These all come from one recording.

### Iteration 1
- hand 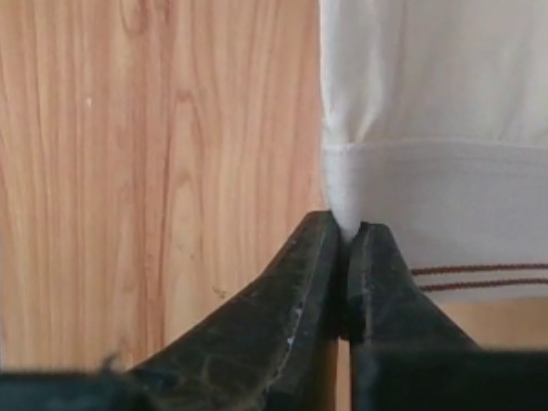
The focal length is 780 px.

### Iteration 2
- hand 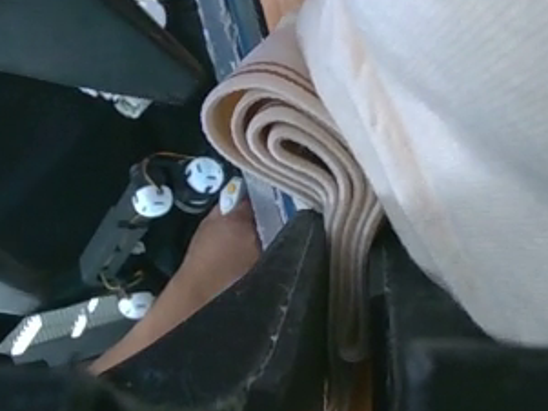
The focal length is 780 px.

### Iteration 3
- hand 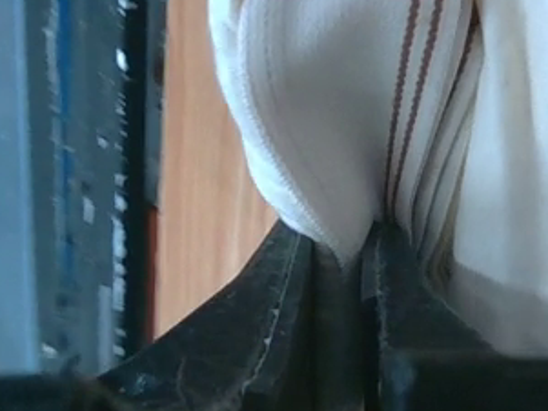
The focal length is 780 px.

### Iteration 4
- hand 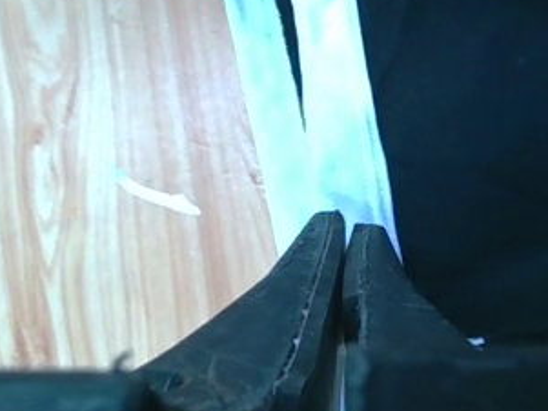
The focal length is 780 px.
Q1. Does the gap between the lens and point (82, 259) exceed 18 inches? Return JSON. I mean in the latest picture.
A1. {"estimate": false}

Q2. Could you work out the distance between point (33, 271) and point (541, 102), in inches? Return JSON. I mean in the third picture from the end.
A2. {"estimate_in": 4.6}

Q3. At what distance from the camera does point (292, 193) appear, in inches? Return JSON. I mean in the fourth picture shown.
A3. {"estimate_in": 9.6}

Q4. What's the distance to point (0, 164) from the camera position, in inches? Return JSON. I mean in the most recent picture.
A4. {"estimate_in": 10.7}

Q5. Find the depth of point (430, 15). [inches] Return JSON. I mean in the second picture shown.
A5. {"estimate_in": 3.1}

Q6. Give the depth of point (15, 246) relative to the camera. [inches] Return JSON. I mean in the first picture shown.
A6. {"estimate_in": 10.8}

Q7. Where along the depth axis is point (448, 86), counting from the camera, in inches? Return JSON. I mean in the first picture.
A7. {"estimate_in": 6.9}

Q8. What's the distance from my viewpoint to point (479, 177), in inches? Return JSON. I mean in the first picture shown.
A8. {"estimate_in": 7.0}

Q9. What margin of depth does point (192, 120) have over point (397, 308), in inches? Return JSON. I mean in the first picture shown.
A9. {"estimate_in": 5.3}

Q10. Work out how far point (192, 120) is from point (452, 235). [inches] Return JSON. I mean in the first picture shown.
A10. {"estimate_in": 3.6}

